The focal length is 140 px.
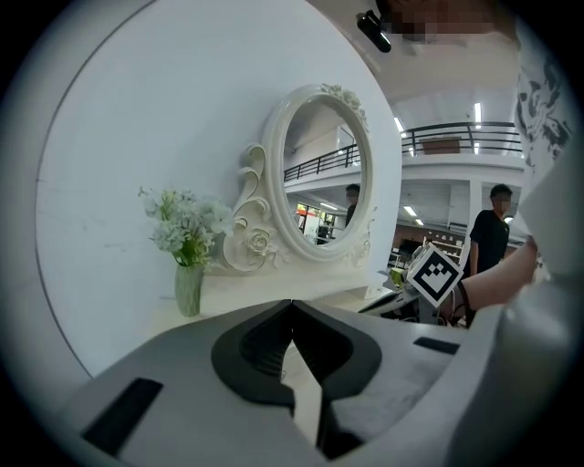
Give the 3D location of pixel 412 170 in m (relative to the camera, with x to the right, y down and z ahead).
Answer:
(2.543, -1.336, 2.170)

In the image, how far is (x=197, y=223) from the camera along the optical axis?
177 mm

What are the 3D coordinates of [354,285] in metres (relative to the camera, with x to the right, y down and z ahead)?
(0.215, 0.173, 0.428)

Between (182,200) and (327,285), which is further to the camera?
(327,285)

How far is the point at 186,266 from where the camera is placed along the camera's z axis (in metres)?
0.238

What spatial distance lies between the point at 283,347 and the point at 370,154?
2.425ft

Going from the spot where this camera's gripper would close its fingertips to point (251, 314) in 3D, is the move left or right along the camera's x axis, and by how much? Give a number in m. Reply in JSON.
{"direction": "left", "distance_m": 0.034}

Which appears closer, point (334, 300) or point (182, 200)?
point (182, 200)

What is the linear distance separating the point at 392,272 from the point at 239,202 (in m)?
3.350

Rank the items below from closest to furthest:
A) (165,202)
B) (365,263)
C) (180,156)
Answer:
(165,202)
(180,156)
(365,263)

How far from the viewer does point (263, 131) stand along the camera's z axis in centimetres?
33.3

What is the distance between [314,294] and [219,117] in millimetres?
513

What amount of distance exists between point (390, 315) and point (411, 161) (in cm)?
347.6

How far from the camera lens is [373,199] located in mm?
580

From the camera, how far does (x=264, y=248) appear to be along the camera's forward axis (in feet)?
1.089

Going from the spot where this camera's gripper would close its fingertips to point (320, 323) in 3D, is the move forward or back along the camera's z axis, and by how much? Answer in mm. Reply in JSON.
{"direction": "back", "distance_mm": 39}

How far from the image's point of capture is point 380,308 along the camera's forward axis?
195mm

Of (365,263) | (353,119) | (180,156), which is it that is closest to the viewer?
(180,156)

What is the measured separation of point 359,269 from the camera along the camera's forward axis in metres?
0.619

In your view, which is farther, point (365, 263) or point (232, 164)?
point (365, 263)

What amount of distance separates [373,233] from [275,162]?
0.634 m

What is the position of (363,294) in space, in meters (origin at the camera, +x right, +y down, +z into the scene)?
(0.302, 0.250, 0.508)

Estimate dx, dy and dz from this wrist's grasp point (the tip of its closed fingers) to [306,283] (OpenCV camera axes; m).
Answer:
(0.036, 0.088, 0.271)

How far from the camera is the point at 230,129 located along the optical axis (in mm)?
290

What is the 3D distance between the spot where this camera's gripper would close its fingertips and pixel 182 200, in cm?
20.4

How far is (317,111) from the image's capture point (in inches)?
15.39

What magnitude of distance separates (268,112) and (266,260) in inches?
16.95
